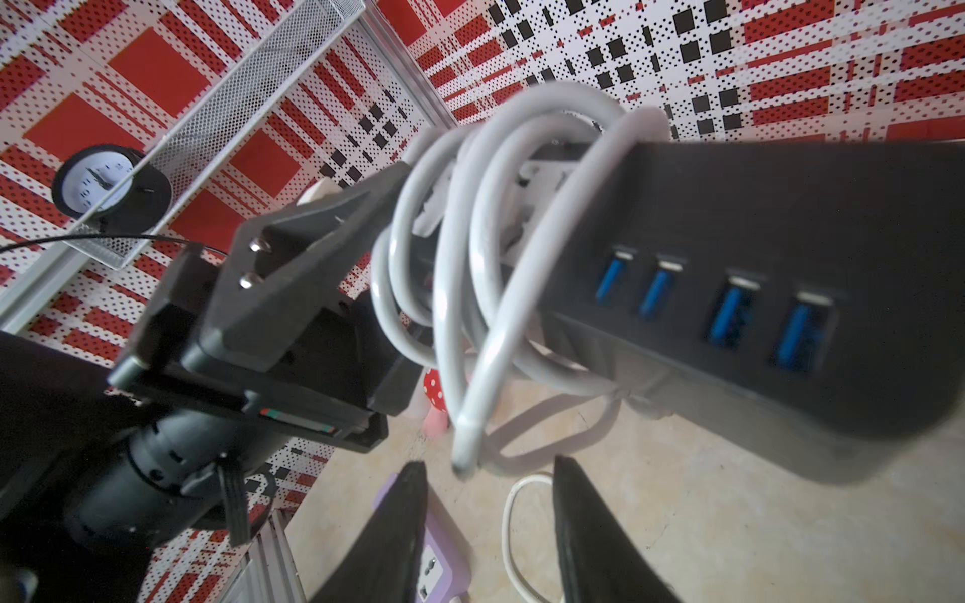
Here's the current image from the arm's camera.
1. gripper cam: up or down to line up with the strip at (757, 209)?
up
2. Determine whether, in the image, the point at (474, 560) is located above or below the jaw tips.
below
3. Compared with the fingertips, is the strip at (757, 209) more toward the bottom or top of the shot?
top
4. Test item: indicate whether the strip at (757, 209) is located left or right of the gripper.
right
